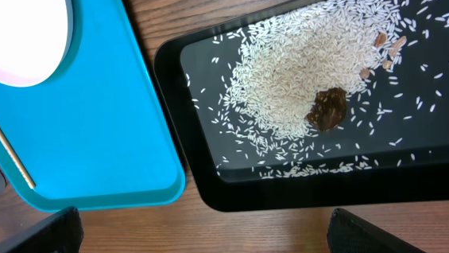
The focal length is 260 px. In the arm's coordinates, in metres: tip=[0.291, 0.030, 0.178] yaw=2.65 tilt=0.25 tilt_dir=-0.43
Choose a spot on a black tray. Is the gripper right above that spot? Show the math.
Black tray: at (425, 180)
Spot straight below the gripper: (249, 85)
Error right in the picture ~ 0.168 m
Error up in the picture ~ -0.072 m
Picture right, in the arm's axes = (cos(yaw), sin(yaw)) = (cos(2.65), sin(2.65)) = (-0.882, 0.472)
Picture up, in the arm's axes = (-sin(yaw), cos(yaw)) = (-0.472, -0.882)
Move = error right * picture right + error up * picture up = 0.168 * (-0.882, 0.472) + (-0.072) * (-0.472, -0.882) = (-0.114, 0.143) m
New position = tip + move = (0.291, 0.030) + (-0.114, 0.143) = (0.177, 0.173) m
Length of the move = sqrt((-0.114)**2 + 0.143**2) = 0.183 m
Lined up (within 0.02 m)? 0.183 >= 0.02, so no
